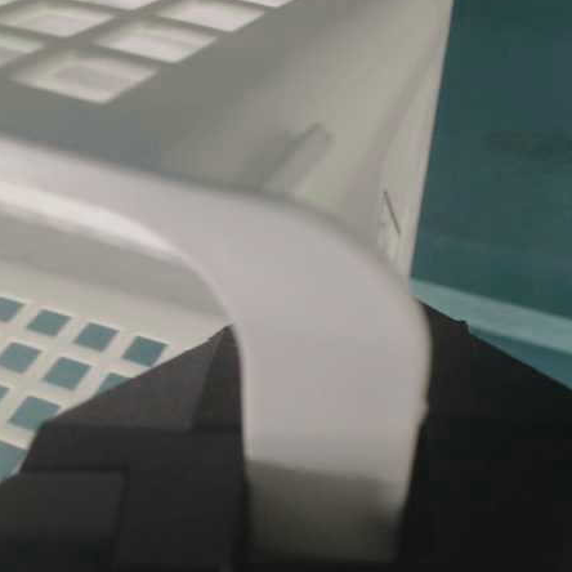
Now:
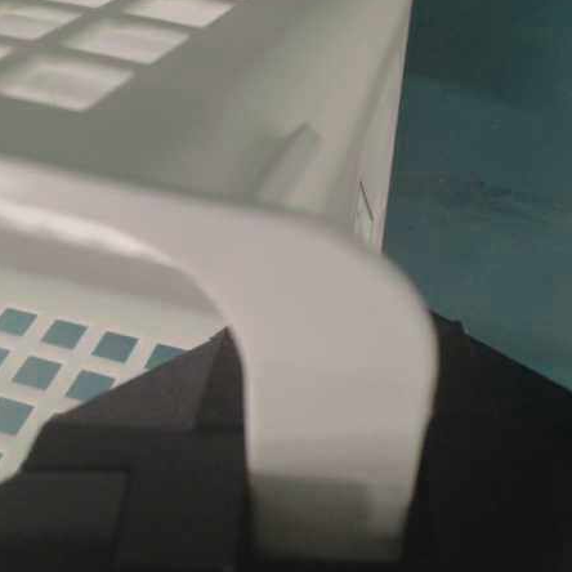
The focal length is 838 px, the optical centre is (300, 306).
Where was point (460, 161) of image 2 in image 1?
[550, 118]
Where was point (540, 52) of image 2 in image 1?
out of view
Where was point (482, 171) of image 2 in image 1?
[569, 127]
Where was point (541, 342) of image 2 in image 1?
out of view
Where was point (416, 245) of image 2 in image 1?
[506, 193]
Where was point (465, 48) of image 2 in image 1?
[559, 18]
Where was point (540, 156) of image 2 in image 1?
out of view
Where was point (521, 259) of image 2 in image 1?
out of view
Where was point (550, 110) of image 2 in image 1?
out of view
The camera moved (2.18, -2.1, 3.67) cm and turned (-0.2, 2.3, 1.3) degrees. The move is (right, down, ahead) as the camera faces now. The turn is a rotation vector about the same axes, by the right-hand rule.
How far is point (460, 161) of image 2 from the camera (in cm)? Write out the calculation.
Match in image 1: (550, 118)
Lens distortion: small
With the camera's turn undone = (550, 118) rotated by (0.2, -2.3, -1.3) degrees = (510, 112)
Parallax in x = 510 - 460 = 50 px
Pixels from centre = 510 - 300 = 210 px
Depth = (focal length * move right - pixels from centre * move ahead) / parallax = (838 * 2.18 - 210 * 3.67) / 50 = (1826.84 - 770.7) / 50 = 1056.14 / 50 = 21.1 cm
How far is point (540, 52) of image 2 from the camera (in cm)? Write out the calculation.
Match in image 1: out of view, so can't triangulate
Estimated depth ≈ 19.1 cm
